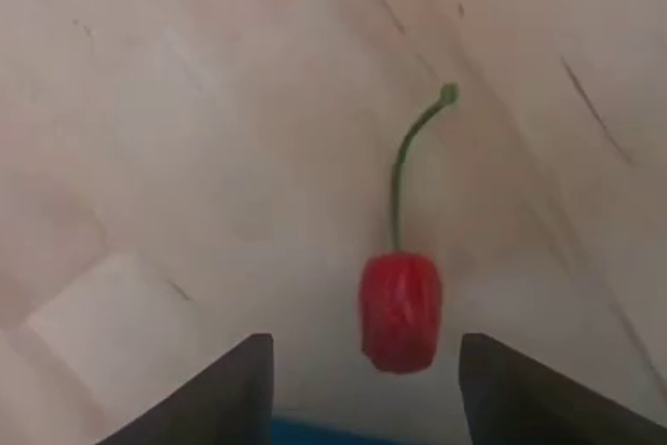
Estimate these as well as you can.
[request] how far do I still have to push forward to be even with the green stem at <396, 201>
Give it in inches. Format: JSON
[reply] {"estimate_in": 0.9}
